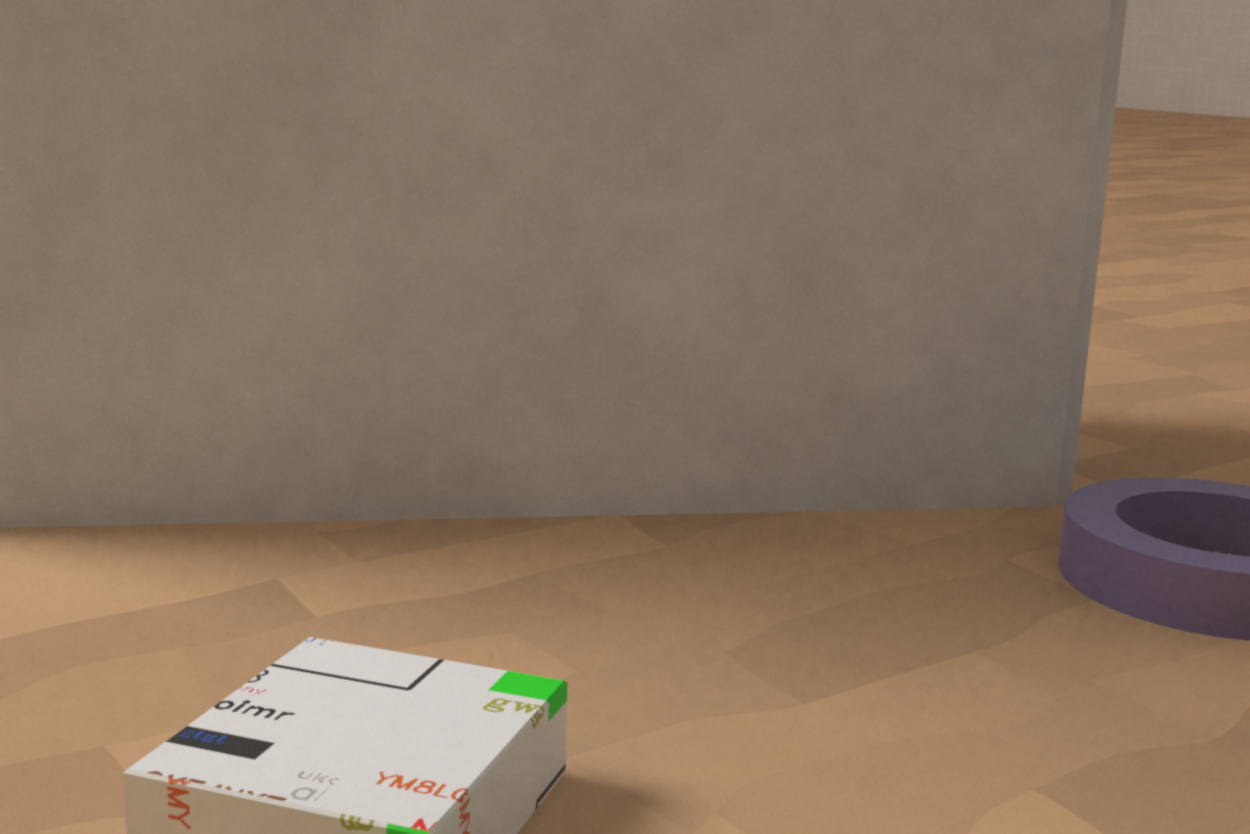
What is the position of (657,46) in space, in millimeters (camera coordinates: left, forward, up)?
(-13, 584, 142)

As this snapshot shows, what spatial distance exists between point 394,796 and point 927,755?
0.537 feet

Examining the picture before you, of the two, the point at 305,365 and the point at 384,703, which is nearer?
the point at 384,703

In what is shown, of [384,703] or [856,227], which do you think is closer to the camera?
[384,703]

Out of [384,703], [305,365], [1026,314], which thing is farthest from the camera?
[1026,314]

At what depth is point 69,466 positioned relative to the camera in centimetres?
59.0

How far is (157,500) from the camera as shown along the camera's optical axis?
23.56 inches

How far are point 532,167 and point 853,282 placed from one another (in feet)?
0.455

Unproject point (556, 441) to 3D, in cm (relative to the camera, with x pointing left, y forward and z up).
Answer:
(2.8, 61.8, -1.0)

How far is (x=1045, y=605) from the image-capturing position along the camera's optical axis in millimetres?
547

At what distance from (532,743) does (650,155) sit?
0.280m

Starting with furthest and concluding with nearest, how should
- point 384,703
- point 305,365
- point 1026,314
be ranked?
point 1026,314 > point 305,365 > point 384,703

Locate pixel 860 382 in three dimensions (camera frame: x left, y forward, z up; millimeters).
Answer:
(-98, 632, 14)

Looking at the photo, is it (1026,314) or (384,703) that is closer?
(384,703)

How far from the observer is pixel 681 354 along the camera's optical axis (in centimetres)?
61.7

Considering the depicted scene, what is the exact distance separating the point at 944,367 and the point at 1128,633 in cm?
15.2

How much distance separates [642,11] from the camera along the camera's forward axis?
57.9cm

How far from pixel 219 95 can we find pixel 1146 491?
38.8 centimetres

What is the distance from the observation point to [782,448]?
634mm

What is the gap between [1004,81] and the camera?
0.609 metres

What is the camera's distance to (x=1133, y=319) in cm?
109.4

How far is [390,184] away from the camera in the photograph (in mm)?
581

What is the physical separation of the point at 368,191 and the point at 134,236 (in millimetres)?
89
